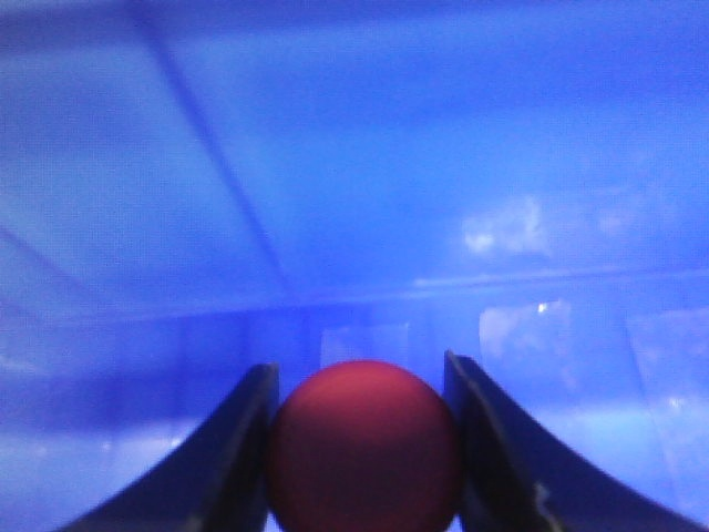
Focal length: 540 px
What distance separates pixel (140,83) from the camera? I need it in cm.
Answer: 10.2 centimeters
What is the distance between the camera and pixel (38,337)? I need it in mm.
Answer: 198 millimeters
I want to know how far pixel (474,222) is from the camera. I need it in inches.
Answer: 6.1 inches
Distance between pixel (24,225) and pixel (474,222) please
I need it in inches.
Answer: 4.8 inches
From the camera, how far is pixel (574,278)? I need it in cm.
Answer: 19.3 centimeters
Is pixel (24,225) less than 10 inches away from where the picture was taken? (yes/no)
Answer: yes
